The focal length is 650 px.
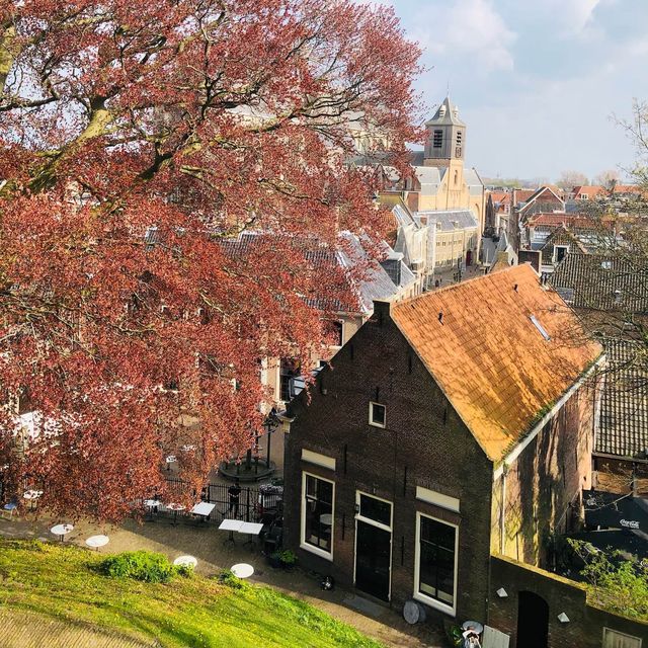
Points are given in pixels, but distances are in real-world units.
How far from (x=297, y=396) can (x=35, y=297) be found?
8.57m

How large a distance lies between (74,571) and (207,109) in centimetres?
987

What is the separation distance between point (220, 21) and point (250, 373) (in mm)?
6585

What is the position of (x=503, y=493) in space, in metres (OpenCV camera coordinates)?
(3.75, 3.54, 13.57)

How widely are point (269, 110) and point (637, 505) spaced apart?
13200mm

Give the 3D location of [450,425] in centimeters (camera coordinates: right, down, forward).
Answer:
(263, 212, 1353)

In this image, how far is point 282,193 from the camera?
14469mm

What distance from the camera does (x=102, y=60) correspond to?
1133 centimetres

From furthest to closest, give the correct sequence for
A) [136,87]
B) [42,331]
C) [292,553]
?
1. [292,553]
2. [136,87]
3. [42,331]

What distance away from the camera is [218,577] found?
15.7 metres

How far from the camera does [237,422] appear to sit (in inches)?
456

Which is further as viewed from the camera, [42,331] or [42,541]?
[42,541]

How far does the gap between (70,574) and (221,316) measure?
20.4ft

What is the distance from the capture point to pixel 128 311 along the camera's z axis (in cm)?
1238

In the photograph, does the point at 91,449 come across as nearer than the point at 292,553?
Yes

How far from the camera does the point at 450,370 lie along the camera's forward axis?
14320 millimetres

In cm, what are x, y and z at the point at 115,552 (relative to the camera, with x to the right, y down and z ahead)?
(-541, 594, 1689)

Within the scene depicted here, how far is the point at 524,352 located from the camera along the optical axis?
59.0 ft

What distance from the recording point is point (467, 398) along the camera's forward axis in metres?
14.1

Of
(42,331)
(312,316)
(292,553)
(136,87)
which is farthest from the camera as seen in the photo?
(292,553)

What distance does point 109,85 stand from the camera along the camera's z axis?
36.6ft

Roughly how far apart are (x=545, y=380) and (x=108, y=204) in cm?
1226

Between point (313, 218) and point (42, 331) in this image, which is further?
point (313, 218)
